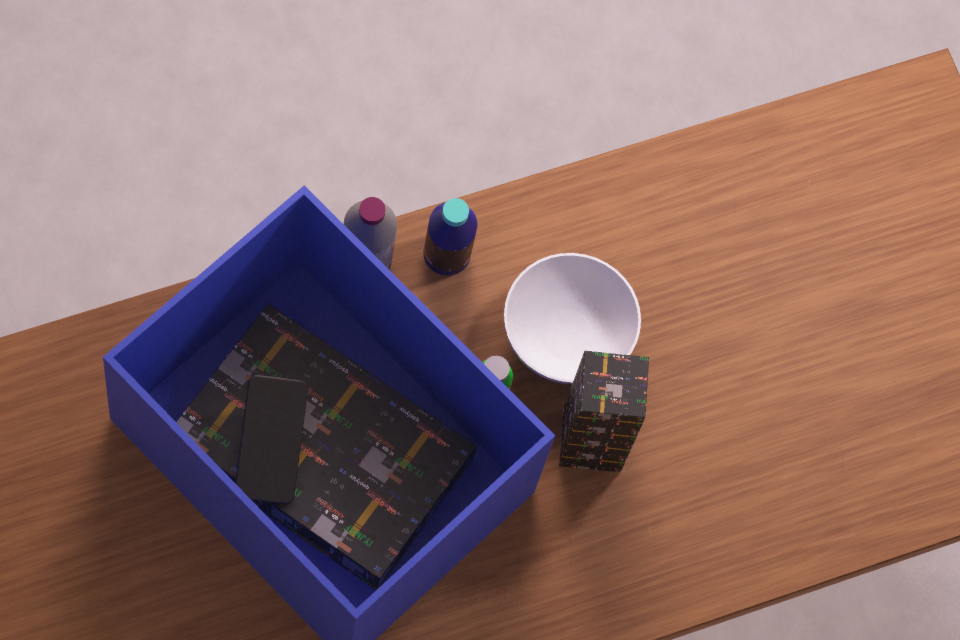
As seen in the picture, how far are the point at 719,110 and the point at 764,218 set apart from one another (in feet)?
3.36

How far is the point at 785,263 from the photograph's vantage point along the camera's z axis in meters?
3.48

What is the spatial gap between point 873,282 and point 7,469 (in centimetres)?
105.4

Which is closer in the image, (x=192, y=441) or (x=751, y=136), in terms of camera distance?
(x=192, y=441)

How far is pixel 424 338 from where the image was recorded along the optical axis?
10.628ft

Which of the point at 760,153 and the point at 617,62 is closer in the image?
the point at 760,153

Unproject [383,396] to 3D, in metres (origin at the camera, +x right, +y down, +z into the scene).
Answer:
(-0.111, 0.088, 3.312)

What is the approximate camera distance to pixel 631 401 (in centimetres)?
317.5

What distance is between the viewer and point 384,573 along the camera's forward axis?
3247 mm

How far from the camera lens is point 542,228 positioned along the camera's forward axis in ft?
11.36

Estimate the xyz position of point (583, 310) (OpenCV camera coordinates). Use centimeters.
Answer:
(12.3, -1.1, 342.7)

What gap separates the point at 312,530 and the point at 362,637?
143mm

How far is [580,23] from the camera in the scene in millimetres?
4526

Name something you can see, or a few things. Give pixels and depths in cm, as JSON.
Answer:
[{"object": "bottle", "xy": [450, 237], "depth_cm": 333.3}, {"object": "bowl", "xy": [570, 314], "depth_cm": 342.5}]

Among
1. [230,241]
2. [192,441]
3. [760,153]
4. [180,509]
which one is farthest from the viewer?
[230,241]

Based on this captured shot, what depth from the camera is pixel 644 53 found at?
451.8 cm

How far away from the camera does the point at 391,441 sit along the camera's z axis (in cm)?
329.5

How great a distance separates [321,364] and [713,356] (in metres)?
0.47
